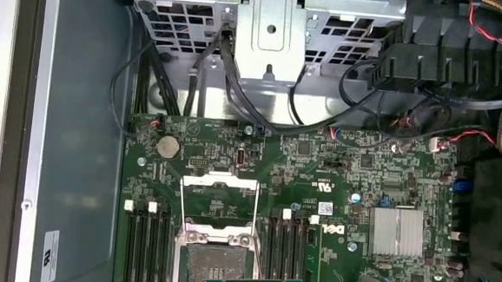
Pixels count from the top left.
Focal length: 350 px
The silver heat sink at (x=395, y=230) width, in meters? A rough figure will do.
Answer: 0.05 meters
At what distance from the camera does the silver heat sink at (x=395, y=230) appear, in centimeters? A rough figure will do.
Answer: 30 centimeters
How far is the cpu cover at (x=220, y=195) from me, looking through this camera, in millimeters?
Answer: 310 millimeters
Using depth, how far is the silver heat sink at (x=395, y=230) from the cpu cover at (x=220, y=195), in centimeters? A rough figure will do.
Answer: 16 centimeters
